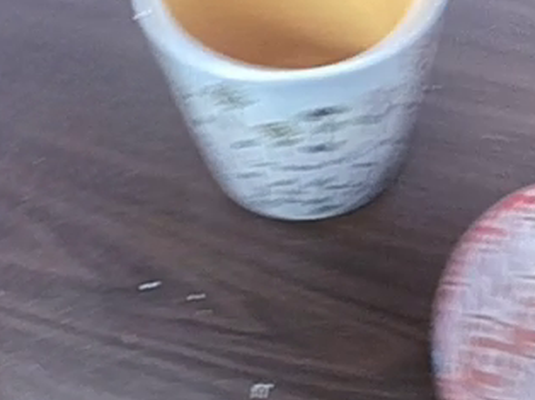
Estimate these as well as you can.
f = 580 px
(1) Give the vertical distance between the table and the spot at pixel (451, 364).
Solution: 5.7 centimetres
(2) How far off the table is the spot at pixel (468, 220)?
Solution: 0.0 centimetres
